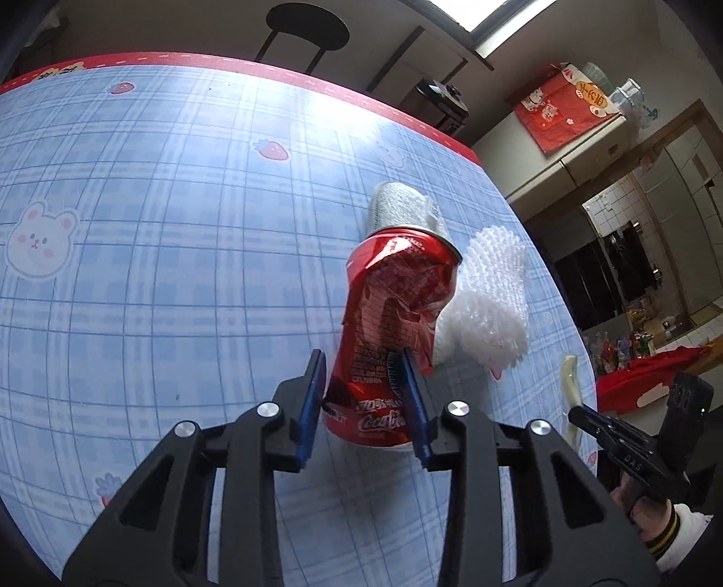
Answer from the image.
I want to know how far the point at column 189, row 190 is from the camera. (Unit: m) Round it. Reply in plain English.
The z-distance from the camera to the point at column 189, row 190 is 0.14 meters.

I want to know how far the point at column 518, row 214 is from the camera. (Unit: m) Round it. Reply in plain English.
The z-distance from the camera to the point at column 518, row 214 is 1.55 meters.

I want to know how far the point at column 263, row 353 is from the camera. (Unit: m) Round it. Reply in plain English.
The z-distance from the camera to the point at column 263, row 353 is 0.13 meters.

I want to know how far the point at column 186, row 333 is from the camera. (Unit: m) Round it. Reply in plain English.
The z-distance from the camera to the point at column 186, row 333 is 0.11 meters.

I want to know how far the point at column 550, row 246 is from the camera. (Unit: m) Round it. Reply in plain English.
The z-distance from the camera to the point at column 550, row 246 is 2.80 meters.

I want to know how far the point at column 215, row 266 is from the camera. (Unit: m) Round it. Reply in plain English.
The z-distance from the camera to the point at column 215, row 266 is 0.13 meters.

